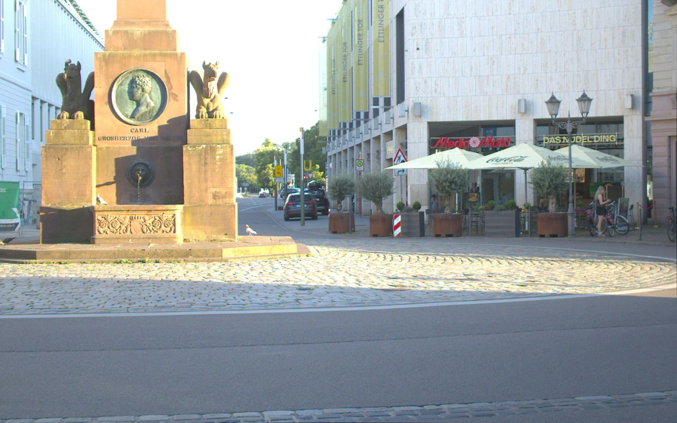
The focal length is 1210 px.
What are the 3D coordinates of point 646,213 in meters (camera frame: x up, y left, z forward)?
(-0.24, -11.81, 46.03)

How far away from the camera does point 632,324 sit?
1309cm

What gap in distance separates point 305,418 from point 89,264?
1313 cm

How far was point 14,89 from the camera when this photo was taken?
52933mm

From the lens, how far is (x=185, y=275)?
18226mm

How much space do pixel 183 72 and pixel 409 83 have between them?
31.6 meters

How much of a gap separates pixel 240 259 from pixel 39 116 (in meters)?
40.1

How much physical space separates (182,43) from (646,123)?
27064 mm

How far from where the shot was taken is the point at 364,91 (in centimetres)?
6520

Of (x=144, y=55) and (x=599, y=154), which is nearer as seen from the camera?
(x=144, y=55)

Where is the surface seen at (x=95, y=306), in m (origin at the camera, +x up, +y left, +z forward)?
(-1.18, 2.87, 14.35)

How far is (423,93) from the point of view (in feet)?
164

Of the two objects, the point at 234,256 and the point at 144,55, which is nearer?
the point at 234,256

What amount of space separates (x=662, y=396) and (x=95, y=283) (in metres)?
9.95

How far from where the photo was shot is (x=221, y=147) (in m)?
22.7

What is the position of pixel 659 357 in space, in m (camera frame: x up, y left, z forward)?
(-1.32, -2.87, 10.71)

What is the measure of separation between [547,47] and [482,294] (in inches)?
1311

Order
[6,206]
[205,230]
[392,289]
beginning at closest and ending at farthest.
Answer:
1. [392,289]
2. [205,230]
3. [6,206]

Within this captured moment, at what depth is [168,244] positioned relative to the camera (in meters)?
21.9

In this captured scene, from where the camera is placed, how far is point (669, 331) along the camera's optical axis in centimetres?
1258

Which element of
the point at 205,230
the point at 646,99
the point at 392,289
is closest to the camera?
the point at 392,289

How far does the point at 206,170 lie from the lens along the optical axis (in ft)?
74.3

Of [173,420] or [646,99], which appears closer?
[173,420]
